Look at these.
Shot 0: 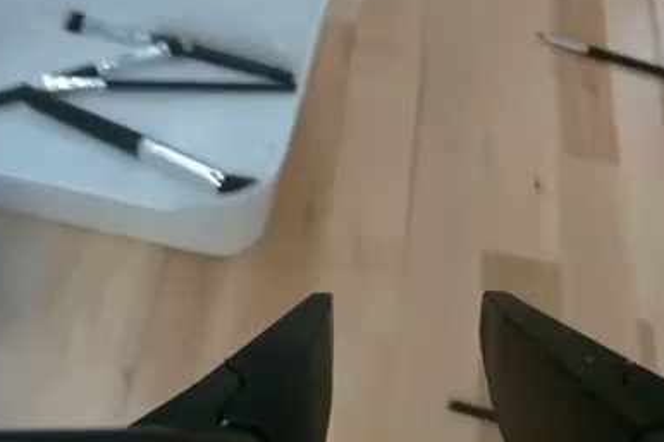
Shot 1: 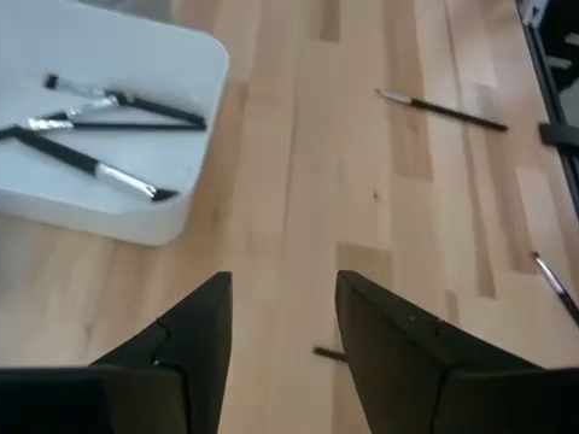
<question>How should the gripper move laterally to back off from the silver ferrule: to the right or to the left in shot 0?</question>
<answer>Right</answer>
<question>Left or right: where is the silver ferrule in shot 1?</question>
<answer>Left</answer>
